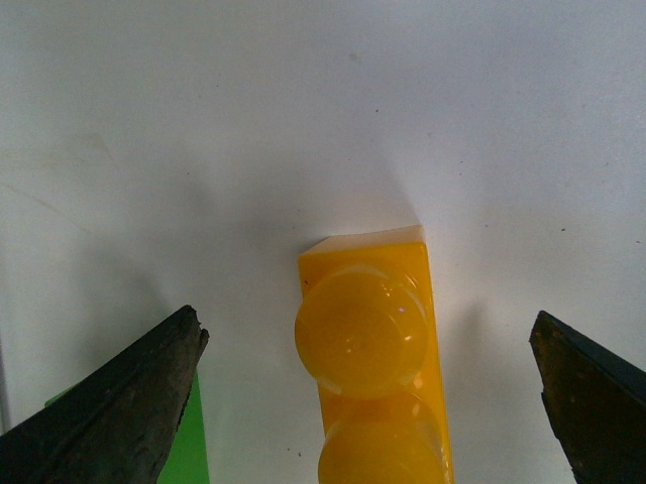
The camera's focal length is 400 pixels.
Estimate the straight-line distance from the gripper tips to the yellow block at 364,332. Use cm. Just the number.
2.6
